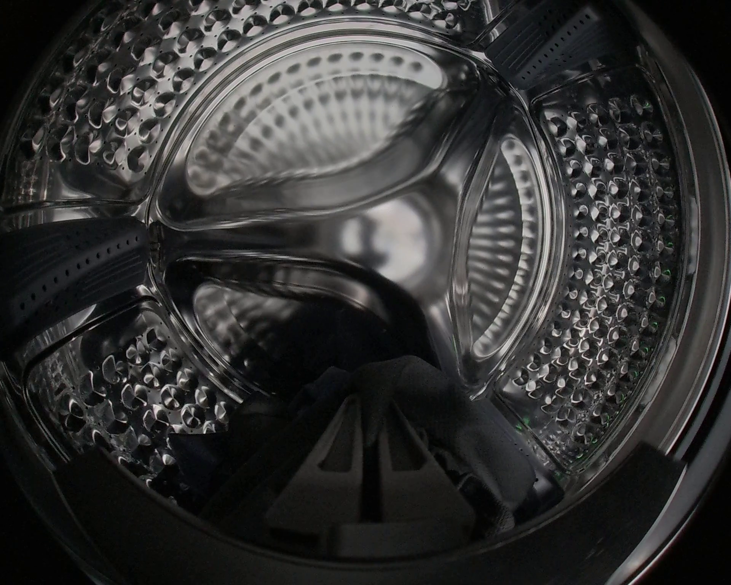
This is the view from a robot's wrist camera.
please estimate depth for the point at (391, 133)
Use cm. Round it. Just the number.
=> 13
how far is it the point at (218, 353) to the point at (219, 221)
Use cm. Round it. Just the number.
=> 15
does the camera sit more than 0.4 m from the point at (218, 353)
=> No.
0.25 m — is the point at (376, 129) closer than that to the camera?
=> Yes.
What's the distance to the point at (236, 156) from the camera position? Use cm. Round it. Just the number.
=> 13
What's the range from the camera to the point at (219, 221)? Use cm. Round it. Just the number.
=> 14
